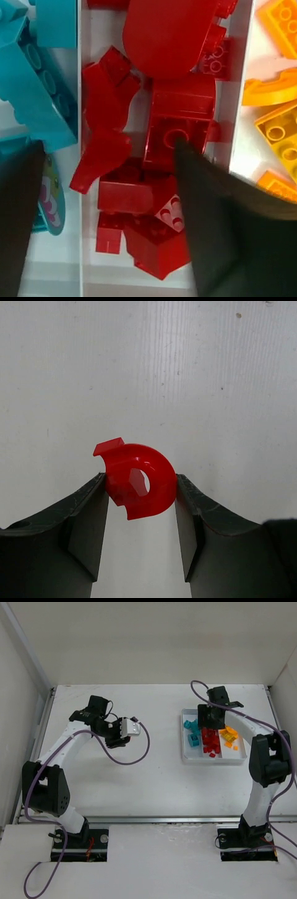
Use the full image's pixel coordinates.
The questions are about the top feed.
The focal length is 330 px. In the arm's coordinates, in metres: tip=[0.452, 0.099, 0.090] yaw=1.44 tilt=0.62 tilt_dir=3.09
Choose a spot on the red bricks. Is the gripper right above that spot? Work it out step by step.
Red bricks: pixel (173, 8)
Spot straight below the gripper: (111, 135)
Offset right in the image ≈ 0.029 m
Offset up in the image ≈ 0.058 m
Image right, in the arm's axes = (cos(yaw), sin(yaw)) = (cos(1.44), sin(1.44)) = (0.130, 0.991)
Image up, in the arm's axes = (-sin(yaw), cos(yaw)) = (-0.991, 0.130)
Move = offset right · image right + offset up · image up = 0.029 · (0.130, 0.991) + 0.058 · (-0.991, 0.130) = (-0.054, 0.036) m
Goal = tip + move = (0.452, 0.099) + (-0.054, 0.036) = (0.398, 0.135) m
Distance to move = √((-0.054)² + 0.036²) = 0.065 m
Lined up (within 0.02 m)? 0.065 ≥ 0.02, so no
